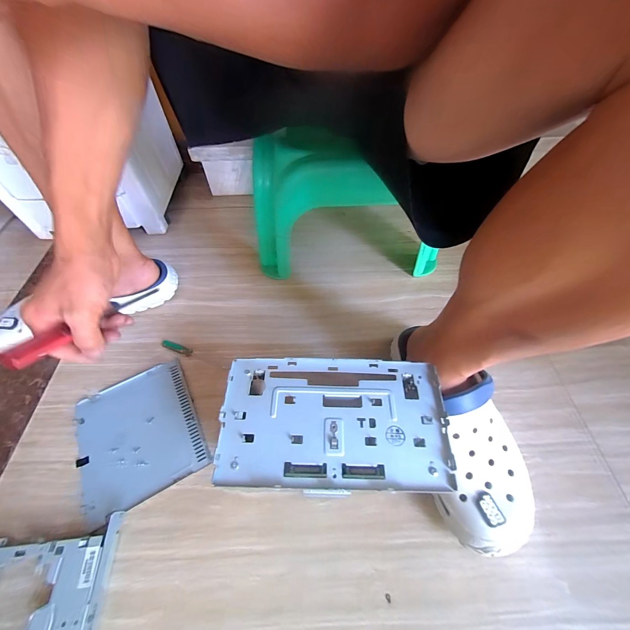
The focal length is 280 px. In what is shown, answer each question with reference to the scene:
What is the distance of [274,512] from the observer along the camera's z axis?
34.8cm

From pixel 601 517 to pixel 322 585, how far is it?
35.3 cm

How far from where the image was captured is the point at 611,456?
1.270 feet

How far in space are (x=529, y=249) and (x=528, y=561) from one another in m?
0.38

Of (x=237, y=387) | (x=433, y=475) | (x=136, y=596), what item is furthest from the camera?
(x=136, y=596)

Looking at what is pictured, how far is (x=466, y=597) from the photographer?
310mm

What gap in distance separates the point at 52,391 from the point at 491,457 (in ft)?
2.03

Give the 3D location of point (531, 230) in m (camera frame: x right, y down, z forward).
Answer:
(0.111, -0.043, 0.145)

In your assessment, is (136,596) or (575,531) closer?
(136,596)

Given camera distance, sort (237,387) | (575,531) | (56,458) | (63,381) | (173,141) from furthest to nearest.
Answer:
(173,141) → (63,381) → (56,458) → (575,531) → (237,387)

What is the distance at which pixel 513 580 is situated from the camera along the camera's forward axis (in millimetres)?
314

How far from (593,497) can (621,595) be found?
94 millimetres

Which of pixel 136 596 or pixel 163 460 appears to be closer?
pixel 136 596

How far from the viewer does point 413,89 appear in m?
0.23

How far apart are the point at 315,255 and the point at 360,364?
14.44 inches

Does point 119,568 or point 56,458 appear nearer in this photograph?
point 119,568

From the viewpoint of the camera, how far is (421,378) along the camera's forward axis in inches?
10.98

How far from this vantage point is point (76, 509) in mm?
349

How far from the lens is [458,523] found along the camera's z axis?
1.010ft

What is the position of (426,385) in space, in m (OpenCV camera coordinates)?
(0.108, 0.068, 0.275)

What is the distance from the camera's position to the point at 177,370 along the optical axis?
454 mm

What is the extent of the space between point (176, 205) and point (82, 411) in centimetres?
52.7

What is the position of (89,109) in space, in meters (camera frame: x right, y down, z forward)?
(-0.201, -0.184, 0.254)
